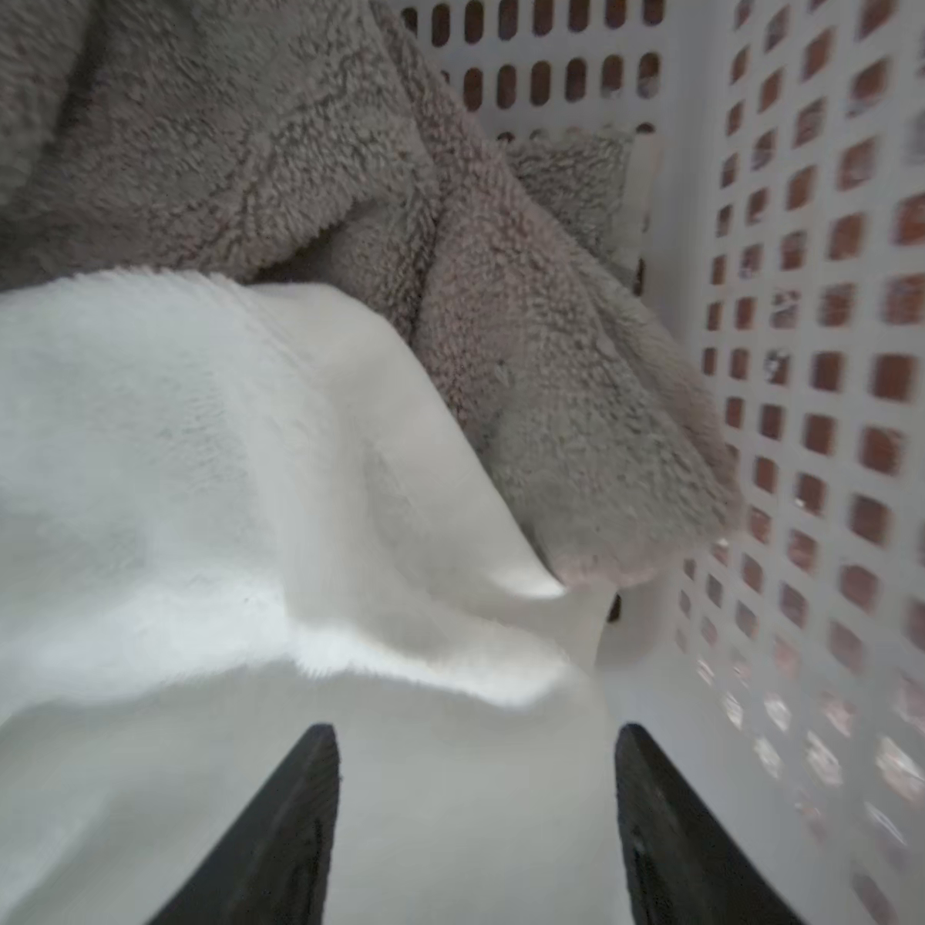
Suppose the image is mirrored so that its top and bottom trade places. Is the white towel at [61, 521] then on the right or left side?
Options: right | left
left
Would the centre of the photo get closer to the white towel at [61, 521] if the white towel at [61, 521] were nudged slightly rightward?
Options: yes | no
yes
